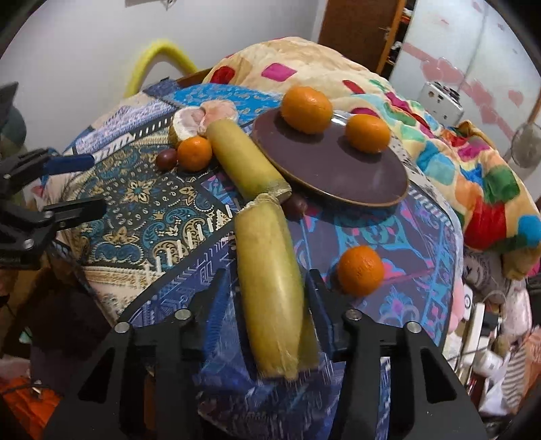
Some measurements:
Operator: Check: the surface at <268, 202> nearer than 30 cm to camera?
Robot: Yes
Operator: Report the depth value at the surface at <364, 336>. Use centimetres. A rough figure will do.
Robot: About 6 cm
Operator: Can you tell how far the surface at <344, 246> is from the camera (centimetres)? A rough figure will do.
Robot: About 16 cm
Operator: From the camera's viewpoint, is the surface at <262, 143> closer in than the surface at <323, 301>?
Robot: No
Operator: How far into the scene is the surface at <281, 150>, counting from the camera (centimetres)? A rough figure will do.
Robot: About 21 cm
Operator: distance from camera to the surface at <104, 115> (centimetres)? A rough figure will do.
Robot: About 39 cm
